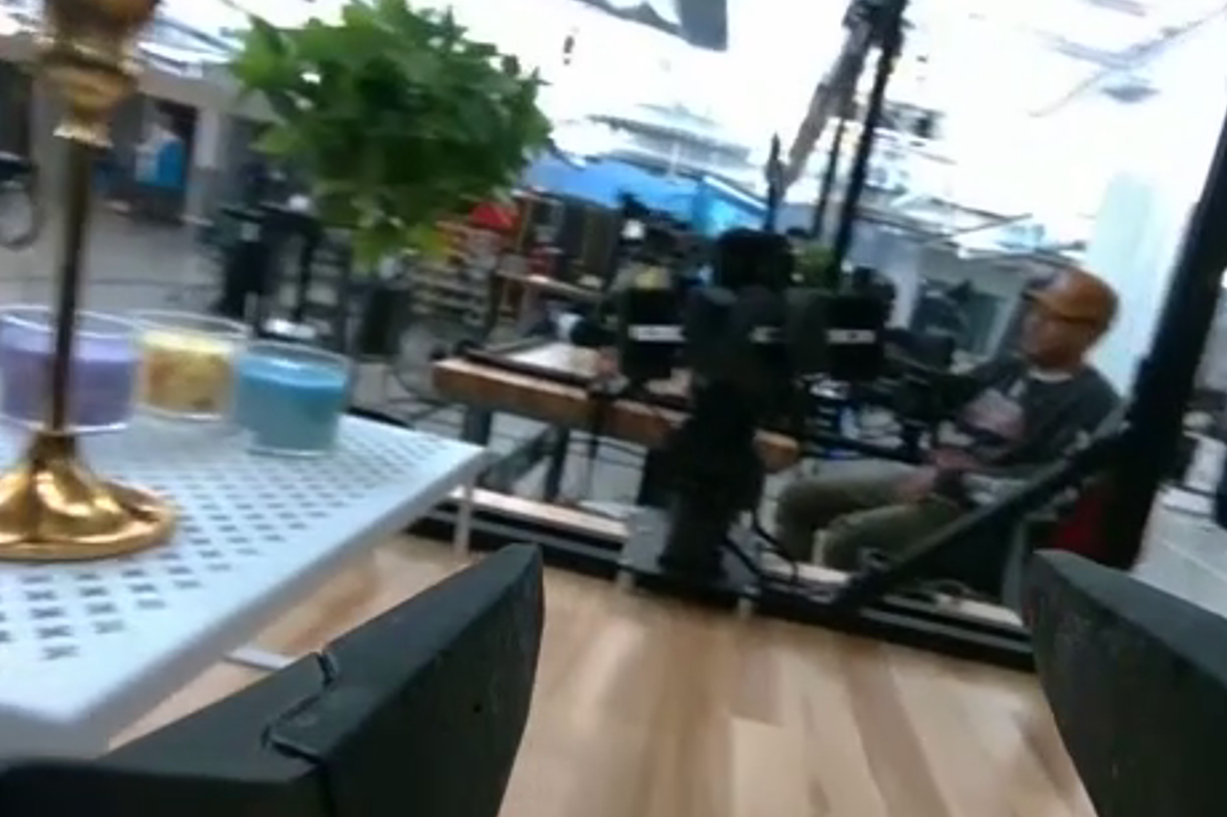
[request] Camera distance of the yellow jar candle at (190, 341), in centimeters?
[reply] 41.3 centimeters
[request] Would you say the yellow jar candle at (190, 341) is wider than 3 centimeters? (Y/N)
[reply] Y
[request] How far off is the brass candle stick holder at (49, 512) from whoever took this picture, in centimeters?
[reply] 25.6 centimeters
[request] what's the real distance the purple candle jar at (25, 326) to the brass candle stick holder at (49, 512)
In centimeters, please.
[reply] 16.1 centimeters
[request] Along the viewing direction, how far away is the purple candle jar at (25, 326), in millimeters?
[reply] 364 millimeters
